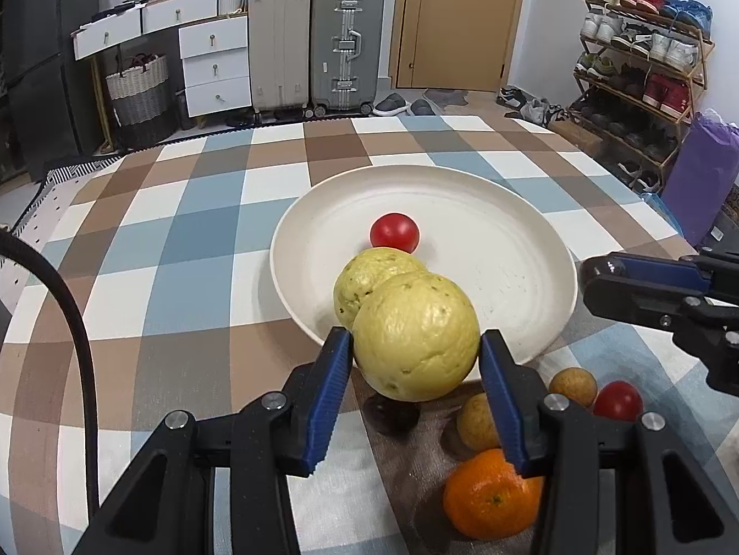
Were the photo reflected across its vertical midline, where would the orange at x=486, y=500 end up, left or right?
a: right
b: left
b
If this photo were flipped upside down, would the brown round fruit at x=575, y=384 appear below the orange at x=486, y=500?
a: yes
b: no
a
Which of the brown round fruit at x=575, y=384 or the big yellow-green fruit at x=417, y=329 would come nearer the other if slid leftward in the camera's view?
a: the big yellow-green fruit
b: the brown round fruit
b
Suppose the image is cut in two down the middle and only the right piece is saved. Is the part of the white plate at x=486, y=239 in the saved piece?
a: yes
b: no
a
